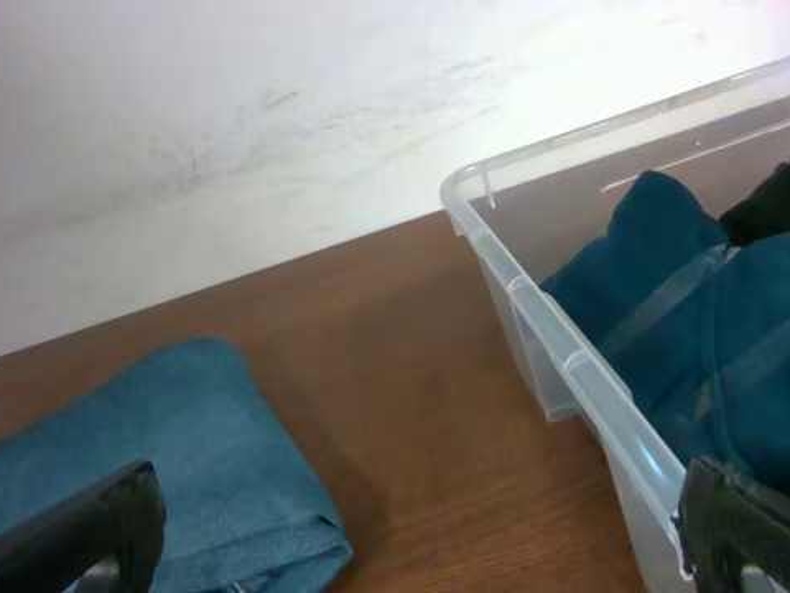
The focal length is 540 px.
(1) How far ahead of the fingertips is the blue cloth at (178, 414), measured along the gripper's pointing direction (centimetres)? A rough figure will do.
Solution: 19cm
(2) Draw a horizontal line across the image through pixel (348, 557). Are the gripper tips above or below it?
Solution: above
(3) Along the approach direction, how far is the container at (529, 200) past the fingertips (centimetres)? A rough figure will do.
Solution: 24cm
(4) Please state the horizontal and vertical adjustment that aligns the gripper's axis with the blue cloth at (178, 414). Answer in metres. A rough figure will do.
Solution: left 0.15m, then down 0.14m
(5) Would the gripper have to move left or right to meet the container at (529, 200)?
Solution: right
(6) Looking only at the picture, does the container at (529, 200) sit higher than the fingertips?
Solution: yes
